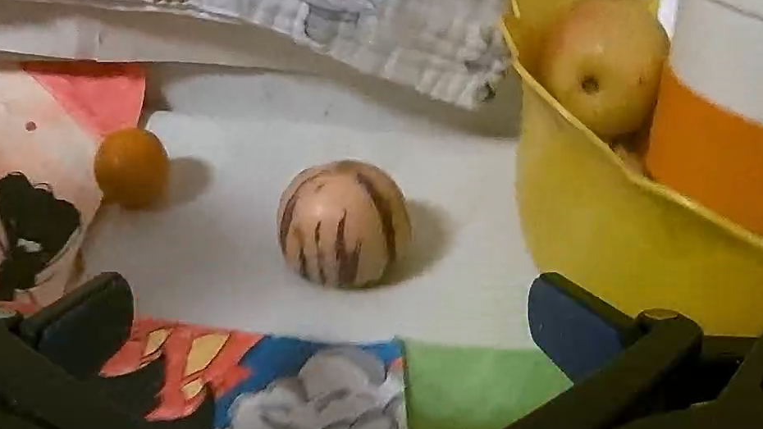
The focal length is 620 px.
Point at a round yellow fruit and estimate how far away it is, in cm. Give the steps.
Position in the image: (129, 159)
Endpoints: (131, 128), (131, 208)
Size in pixels = 208 - 128 = 80 px
Physical size ~ 3.5 cm
Distance = focal length * physical size / size in pixels = 620 * 3.5 / 80 = 27.1 cm
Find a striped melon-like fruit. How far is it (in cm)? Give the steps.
Position in the image: (344, 218)
Endpoints: (278, 227), (409, 221)
Size in pixels = sqrt((409 - 278)**2 + (227 - 221)**2) = 131 px
Physical size ~ 4.9 cm
Distance = focal length * physical size / size in pixels = 620 * 4.9 / 131 = 23.2 cm
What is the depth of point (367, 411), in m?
0.184
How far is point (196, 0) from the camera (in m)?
0.272
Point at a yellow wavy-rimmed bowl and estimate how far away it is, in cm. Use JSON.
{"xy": [631, 240], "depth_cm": 16.5}
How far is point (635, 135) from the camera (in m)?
0.223
